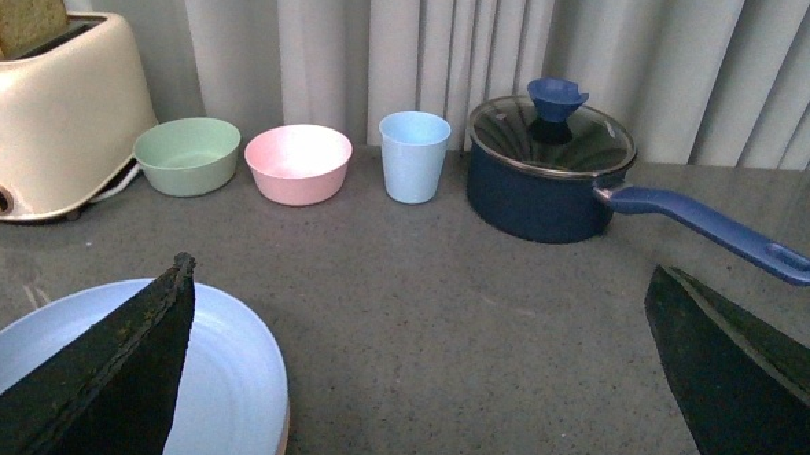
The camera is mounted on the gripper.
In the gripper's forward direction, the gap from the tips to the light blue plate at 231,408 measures 156 millimetres.
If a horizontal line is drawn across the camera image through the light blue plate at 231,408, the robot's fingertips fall above it.
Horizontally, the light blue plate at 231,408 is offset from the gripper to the left.
